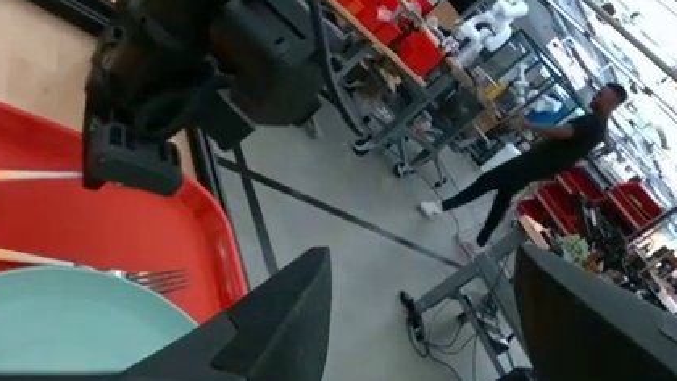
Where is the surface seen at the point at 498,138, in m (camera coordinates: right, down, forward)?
(1.592, -0.518, 5.028)

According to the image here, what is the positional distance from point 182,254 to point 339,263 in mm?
2174

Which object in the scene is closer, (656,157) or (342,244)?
(342,244)

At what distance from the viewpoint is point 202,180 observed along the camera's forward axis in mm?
606

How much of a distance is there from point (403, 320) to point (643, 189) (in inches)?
102.22

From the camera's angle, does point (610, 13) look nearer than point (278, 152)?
No

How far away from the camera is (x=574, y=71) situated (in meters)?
4.756

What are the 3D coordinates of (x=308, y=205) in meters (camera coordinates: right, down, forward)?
(-0.154, 0.081, 2.798)

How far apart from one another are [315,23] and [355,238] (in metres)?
2.700

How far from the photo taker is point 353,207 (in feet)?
10.639

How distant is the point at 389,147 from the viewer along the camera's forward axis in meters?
4.351

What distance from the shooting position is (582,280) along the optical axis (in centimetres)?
8.3

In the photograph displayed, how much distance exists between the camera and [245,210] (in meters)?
2.343

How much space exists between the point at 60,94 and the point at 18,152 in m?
0.108

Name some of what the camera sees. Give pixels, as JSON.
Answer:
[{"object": "person", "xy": [547, 149]}]

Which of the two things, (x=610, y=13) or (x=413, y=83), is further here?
(x=610, y=13)

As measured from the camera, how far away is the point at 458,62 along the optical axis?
3.561 meters

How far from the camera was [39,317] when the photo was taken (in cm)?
35.1
